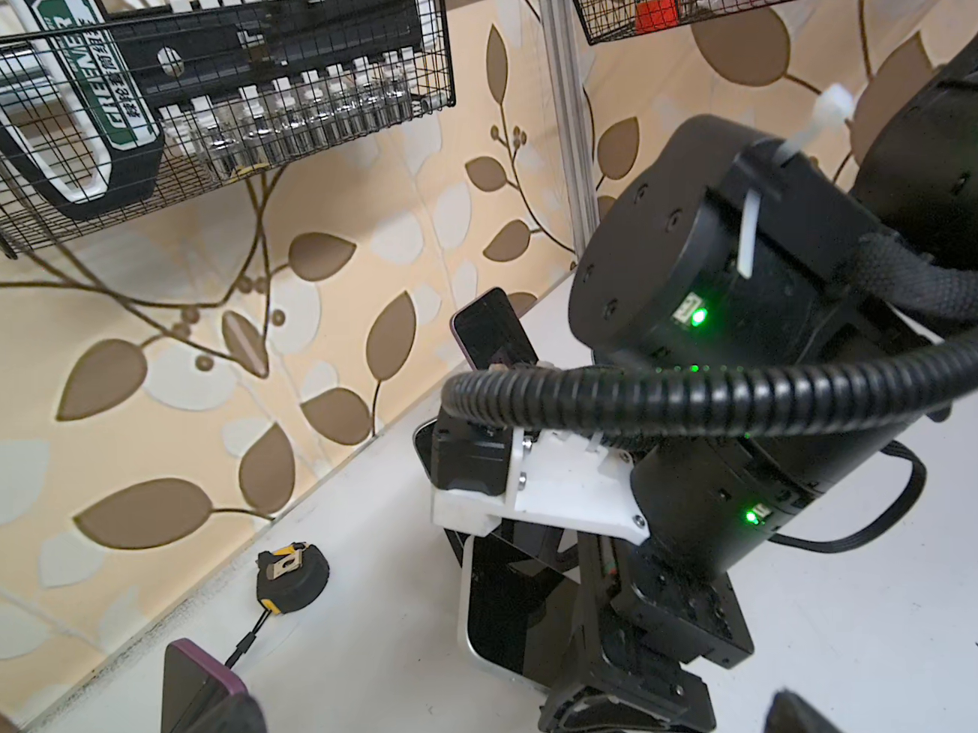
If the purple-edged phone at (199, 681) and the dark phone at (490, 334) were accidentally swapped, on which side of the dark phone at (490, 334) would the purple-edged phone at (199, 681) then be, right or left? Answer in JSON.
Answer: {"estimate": "right"}
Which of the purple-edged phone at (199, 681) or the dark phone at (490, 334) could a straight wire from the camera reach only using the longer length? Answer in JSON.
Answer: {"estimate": "the dark phone"}
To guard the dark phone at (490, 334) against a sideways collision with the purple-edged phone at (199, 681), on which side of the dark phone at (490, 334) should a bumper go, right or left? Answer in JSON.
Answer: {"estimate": "left"}
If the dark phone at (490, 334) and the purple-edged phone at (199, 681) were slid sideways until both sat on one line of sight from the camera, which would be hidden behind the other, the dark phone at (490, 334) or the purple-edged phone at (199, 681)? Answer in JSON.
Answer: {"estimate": "the dark phone"}
